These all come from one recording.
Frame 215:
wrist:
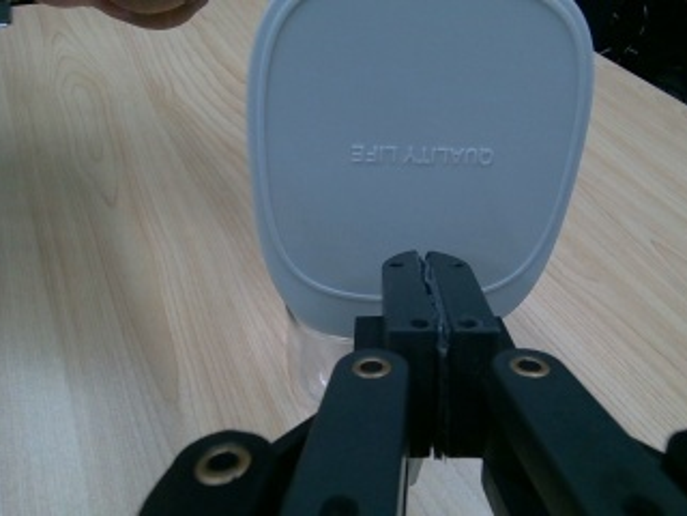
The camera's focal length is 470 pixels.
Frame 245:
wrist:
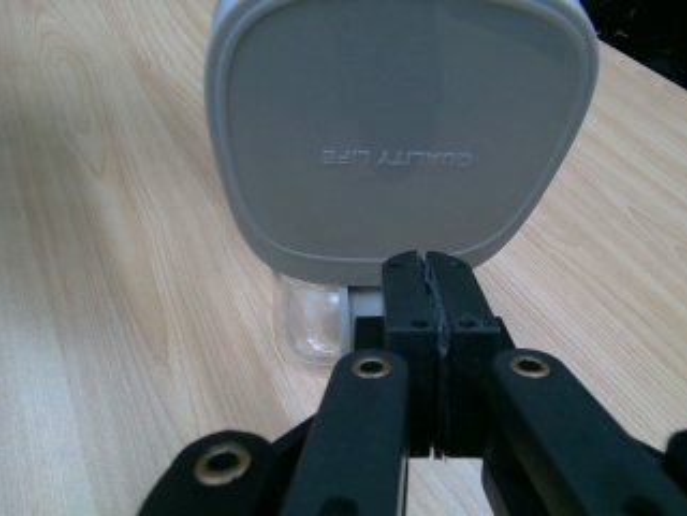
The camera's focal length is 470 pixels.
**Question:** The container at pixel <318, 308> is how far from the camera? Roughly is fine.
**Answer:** 24 centimetres

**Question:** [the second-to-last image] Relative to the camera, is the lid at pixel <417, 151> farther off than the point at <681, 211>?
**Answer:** no

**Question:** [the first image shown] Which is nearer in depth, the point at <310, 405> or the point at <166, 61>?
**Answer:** the point at <310, 405>

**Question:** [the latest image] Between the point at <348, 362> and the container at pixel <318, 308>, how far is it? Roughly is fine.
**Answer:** 16 centimetres

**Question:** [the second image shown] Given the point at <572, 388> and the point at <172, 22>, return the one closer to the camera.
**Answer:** the point at <572, 388>

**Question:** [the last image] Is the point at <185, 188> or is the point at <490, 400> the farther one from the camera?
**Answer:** the point at <185, 188>

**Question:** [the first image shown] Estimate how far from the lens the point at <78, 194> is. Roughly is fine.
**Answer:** 30 centimetres

